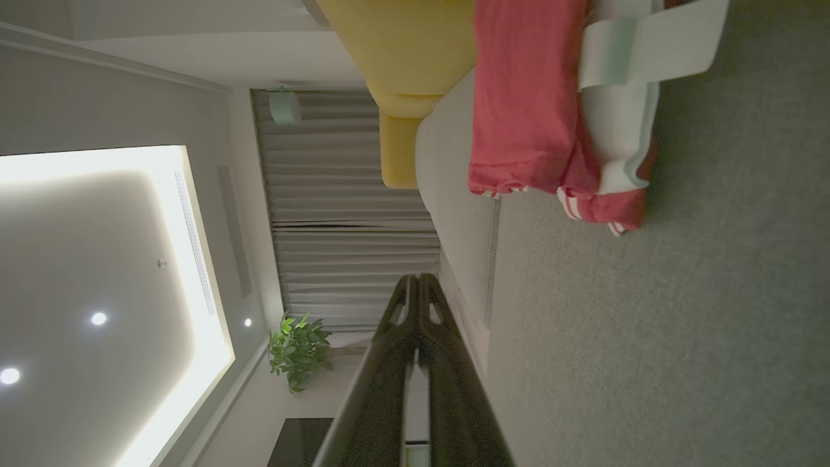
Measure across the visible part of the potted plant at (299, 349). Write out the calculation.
Physical span ≈ 73.3 cm
Endpoints: (271, 372), (323, 330)
Span in pixels = sqrt((323 - 271)^2 + (372 - 330)^2) = 67 px
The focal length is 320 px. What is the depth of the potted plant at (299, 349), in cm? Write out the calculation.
Depth = focal length * physical span / span in pixels = 320 * 73.3 / 67 = 350.1 cm
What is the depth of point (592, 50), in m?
0.133
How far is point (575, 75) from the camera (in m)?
0.143
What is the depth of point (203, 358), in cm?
279.6
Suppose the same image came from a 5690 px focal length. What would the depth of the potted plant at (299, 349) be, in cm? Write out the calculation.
Depth = focal length * physical span / span in pixels = 5690 * 73.3 / 67 = 6225.0 cm
